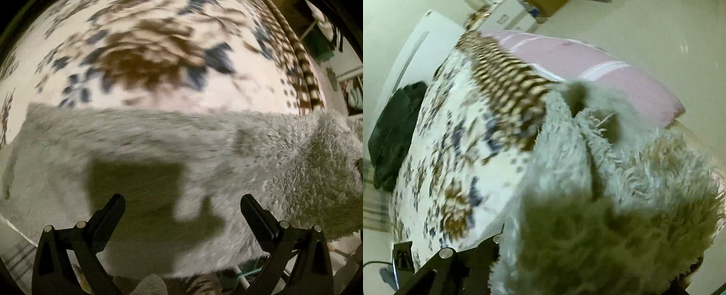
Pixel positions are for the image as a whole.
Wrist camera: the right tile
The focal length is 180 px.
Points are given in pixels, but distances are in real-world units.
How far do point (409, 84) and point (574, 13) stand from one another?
1591 mm

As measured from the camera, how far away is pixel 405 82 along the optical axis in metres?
1.226

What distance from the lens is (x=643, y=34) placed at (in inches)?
29.32

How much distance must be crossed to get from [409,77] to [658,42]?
1996 mm

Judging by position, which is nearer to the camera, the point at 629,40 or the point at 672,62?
the point at 672,62

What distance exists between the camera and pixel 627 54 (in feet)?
2.513

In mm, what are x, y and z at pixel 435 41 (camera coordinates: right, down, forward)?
(-1017, -1030, 1207)

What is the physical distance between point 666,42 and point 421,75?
1952 mm

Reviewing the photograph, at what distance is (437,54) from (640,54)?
166.3cm

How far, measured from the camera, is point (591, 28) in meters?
0.978

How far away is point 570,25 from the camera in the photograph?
111.3 centimetres

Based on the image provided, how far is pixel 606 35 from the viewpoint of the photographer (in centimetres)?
89.1

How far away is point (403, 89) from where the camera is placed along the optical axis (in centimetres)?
114.9

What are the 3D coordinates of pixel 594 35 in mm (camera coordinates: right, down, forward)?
(325, -727, 941)

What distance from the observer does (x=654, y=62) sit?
26.20 inches

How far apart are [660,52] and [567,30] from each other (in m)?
0.725

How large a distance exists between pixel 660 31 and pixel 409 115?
181.4 centimetres

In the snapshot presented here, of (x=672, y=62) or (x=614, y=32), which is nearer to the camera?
(x=672, y=62)

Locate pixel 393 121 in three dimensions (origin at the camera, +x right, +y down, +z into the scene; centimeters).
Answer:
(-115.5, -22.5, 97.2)

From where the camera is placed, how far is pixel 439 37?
1.206 m
